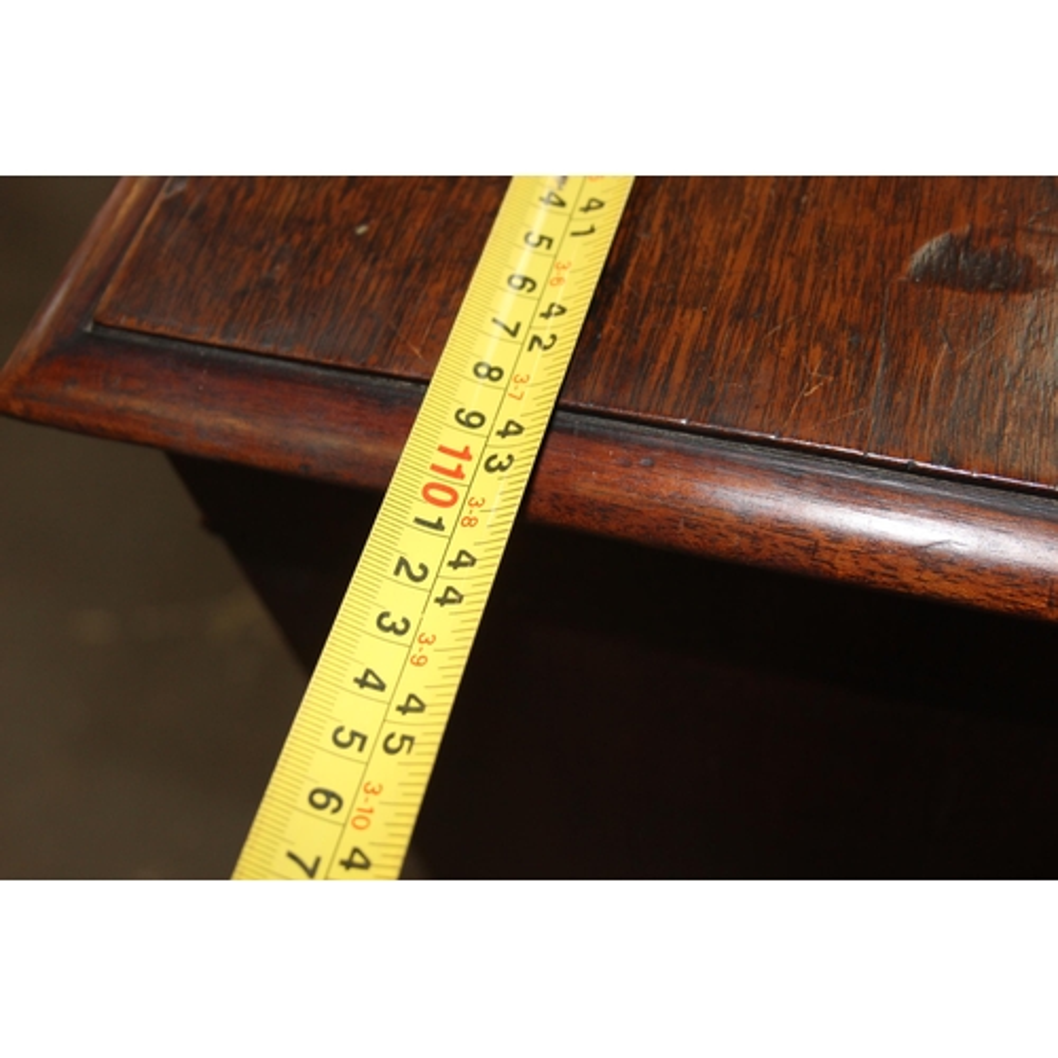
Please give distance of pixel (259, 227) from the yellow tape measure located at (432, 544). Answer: 3.4 in
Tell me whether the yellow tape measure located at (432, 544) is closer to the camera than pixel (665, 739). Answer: Yes
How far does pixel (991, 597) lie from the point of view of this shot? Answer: 9.7 in
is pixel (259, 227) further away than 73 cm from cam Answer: No
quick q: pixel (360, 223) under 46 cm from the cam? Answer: Yes
